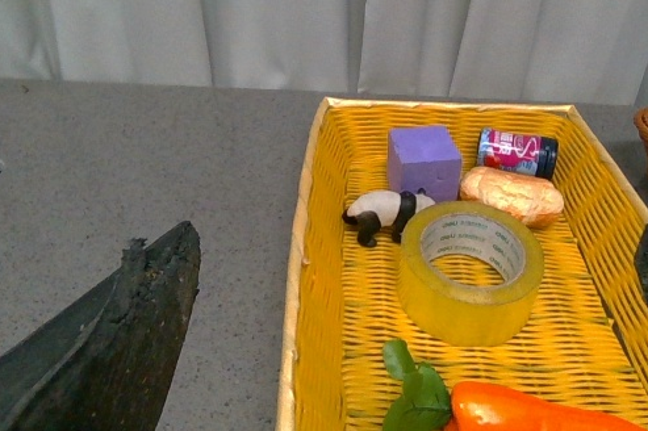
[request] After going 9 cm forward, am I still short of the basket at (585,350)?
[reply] yes
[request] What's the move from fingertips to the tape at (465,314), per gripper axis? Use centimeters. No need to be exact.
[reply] 6 cm right, 22 cm down, 18 cm forward
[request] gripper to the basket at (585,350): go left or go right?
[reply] right
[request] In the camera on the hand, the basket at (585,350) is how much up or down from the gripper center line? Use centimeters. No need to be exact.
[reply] 26 cm down
